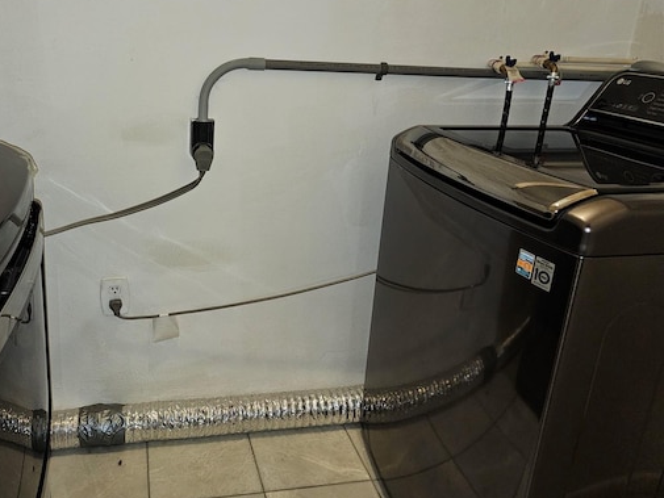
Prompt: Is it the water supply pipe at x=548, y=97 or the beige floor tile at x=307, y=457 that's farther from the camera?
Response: beige floor tile

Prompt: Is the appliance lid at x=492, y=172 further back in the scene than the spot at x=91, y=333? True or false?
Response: False.

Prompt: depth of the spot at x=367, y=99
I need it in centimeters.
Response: 222

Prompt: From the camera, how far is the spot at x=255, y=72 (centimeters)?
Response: 213

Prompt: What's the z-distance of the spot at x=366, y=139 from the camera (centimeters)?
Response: 225

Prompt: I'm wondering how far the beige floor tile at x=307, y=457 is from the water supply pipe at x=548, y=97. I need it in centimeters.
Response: 128

